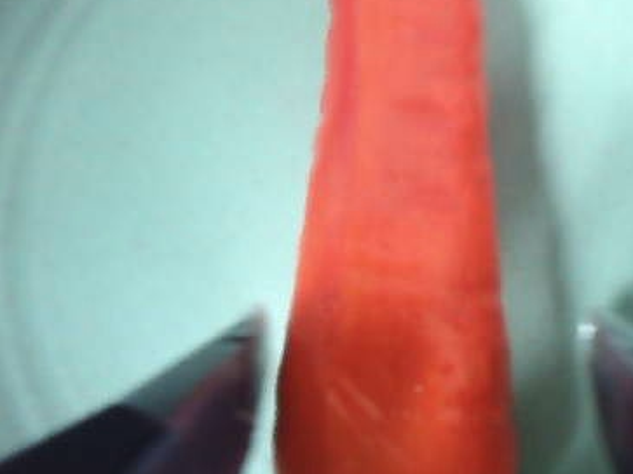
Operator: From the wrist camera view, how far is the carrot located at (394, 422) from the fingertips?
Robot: The carrot located at (394, 422) is located 2.6 centimeters from the end effector's fingertips.
